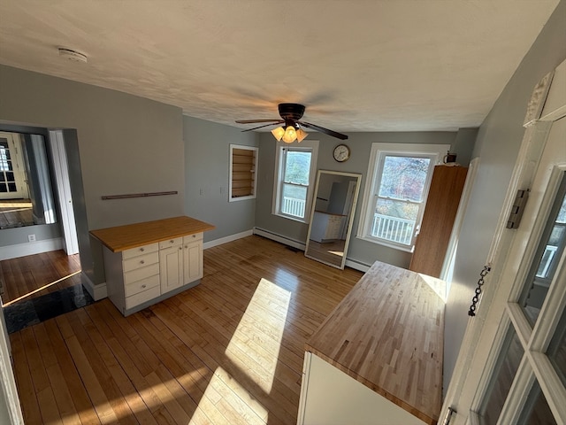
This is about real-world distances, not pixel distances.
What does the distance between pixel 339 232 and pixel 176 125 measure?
3081mm

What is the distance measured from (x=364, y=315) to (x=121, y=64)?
248cm

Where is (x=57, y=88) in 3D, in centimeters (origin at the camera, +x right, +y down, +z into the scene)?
(-212, -117, 215)

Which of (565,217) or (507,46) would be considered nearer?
(565,217)

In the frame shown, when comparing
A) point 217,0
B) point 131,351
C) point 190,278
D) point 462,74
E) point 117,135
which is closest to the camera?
point 217,0

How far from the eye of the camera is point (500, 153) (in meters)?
1.01

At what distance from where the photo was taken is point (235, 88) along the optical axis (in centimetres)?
189

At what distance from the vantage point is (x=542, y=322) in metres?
0.48

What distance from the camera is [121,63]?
1.59 meters

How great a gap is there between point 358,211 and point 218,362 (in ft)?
9.72

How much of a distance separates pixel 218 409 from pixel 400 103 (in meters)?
2.79

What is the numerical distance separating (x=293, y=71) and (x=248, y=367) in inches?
93.1

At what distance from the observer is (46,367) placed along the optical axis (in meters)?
1.86

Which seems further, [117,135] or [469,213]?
[117,135]

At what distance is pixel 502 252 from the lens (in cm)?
67

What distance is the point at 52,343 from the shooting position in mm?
2080

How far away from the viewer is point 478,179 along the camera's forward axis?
1558 millimetres

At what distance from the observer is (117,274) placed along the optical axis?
8.07 feet

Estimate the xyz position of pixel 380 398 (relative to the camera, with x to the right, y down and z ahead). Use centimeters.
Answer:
(48, 92, 113)

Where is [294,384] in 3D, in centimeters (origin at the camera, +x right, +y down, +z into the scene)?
(9, 145, 192)

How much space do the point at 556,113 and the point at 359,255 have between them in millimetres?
3669

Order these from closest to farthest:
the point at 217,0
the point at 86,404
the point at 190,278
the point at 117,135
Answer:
the point at 217,0, the point at 86,404, the point at 117,135, the point at 190,278

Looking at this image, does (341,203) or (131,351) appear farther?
(341,203)
